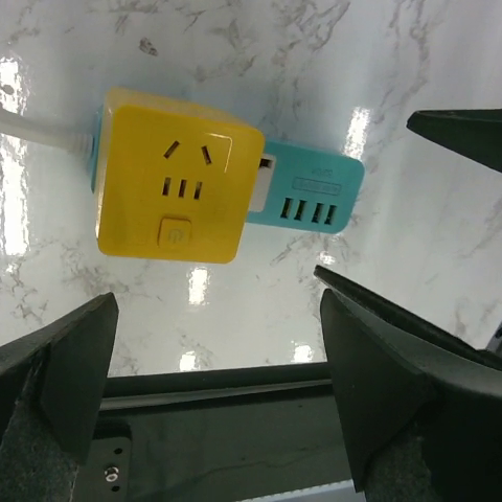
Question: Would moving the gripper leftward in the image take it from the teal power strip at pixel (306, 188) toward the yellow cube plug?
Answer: yes

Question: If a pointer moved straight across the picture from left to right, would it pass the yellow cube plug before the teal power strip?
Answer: yes

